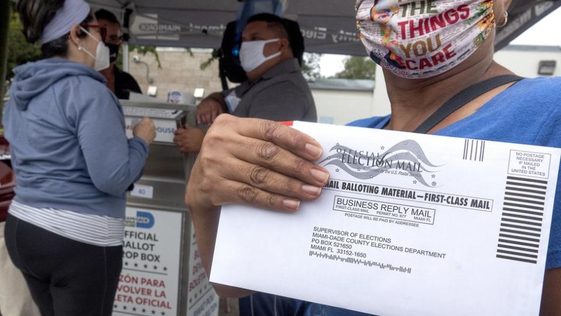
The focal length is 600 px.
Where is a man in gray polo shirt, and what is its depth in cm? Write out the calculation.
Location: (260, 86)
Edges: (191, 151), (291, 48)
Span in the image = sqrt((291 - 191)^2 + (151 - 48)^2) = 144 px
Actual span: about 45.4 cm
Depth = focal length * actual span / span in the image = 600 * 45.4 / 144 = 189.2 cm
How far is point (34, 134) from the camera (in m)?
1.543
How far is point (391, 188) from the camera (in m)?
0.821
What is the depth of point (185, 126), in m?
2.123
